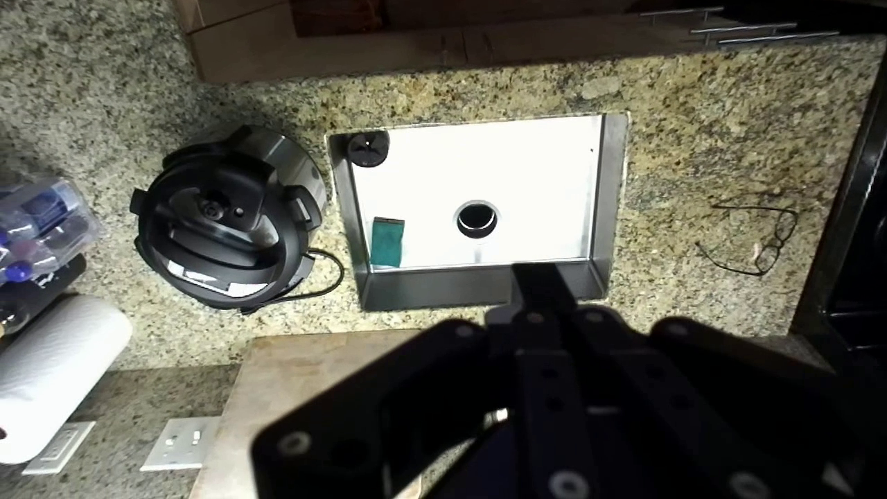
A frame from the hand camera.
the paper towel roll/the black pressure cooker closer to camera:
The black pressure cooker
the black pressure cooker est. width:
0.246m
